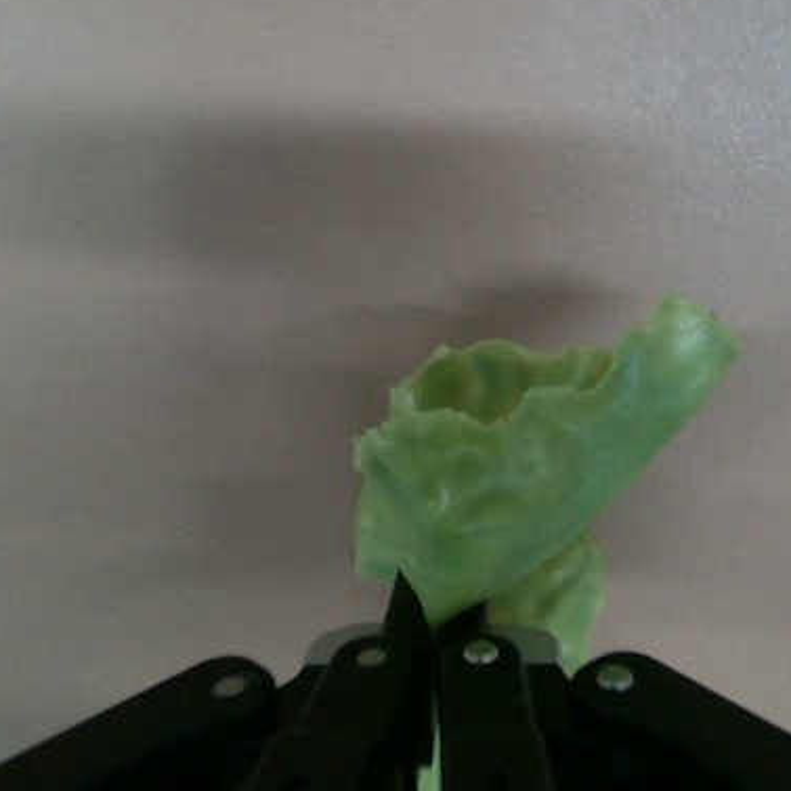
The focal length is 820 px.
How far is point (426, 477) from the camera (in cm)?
12.9
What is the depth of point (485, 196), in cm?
17.7
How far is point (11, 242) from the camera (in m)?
0.182
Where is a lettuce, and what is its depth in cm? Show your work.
Location: (527, 456)
Endpoints: (402, 383), (619, 493)
Size in the image = sqrt((619 - 402)**2 + (493 - 383)**2) = 243 px
Real size ~ 4.2 cm
Depth = focal length * real size / size in the image = 820 * 4.2 / 243 = 14.2 cm
